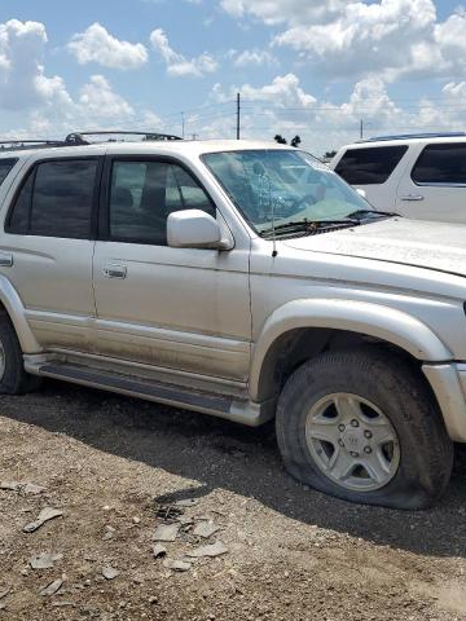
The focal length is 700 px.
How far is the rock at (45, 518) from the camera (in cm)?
356.4
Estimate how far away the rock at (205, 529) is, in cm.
339.1
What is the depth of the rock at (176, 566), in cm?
311.7
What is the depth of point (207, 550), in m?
3.213
